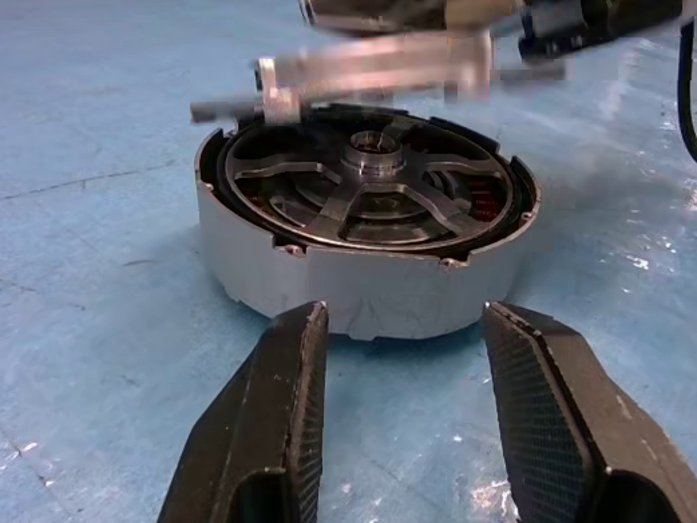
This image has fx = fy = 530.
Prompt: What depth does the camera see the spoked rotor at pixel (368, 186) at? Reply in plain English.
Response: The camera is separated from the spoked rotor at pixel (368, 186) by 13.8cm.

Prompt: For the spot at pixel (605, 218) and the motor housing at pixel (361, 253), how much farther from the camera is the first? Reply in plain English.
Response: Seen from the camera, the spot at pixel (605, 218) lies further off than the motor housing at pixel (361, 253) by about 9.6cm.

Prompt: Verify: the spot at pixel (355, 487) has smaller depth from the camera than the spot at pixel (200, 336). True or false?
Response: True.

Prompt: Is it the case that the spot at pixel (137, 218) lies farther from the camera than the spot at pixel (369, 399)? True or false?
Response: True.

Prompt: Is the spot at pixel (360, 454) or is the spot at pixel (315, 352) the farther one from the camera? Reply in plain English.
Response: Of the pair the spot at pixel (360, 454) and the spot at pixel (315, 352), the one farther out is the spot at pixel (360, 454).

